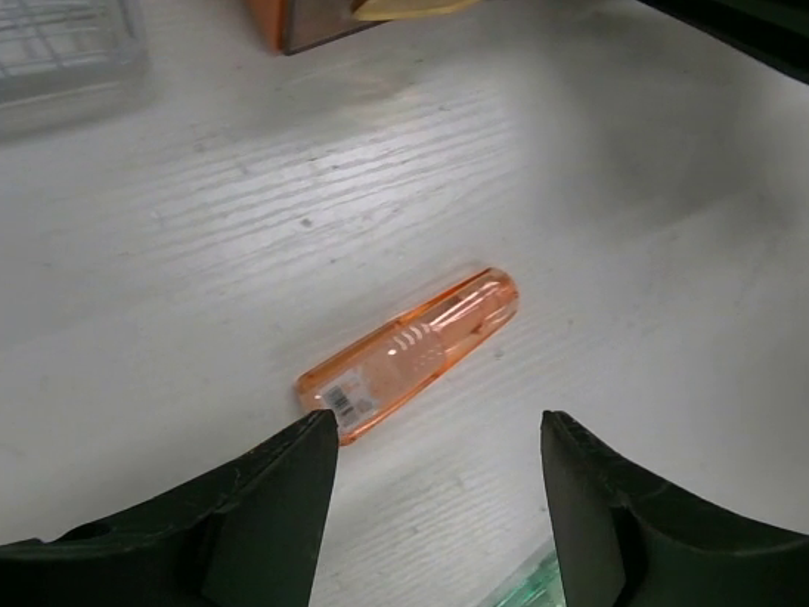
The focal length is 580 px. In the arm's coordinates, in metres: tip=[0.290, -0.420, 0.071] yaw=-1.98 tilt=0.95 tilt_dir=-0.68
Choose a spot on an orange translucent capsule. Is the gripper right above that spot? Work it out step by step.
Orange translucent capsule: at (409, 356)
Going straight down, the gripper lands at: (391, 410)
Error right in the image ≈ 0.005 m
Error up in the image ≈ 0.018 m
Image right, in the arm's axes = (cos(yaw), sin(yaw)) = (cos(-1.98), sin(-1.98)) = (-0.398, -0.917)
Image up, in the arm's axes = (-sin(yaw), cos(yaw)) = (0.917, -0.398)
Move = error right × image right + error up × image up = 0.005 × (-0.398, -0.917) + 0.018 × (0.917, -0.398) = (0.015, -0.012) m
Target = tip + move = (0.290, -0.420) + (0.015, -0.012) = (0.305, -0.432) m
Length of the move = √(0.015² + (-0.012)²) = 0.019 m
Lined up (within 0.02 m)? 0.019 < 0.02, so yes
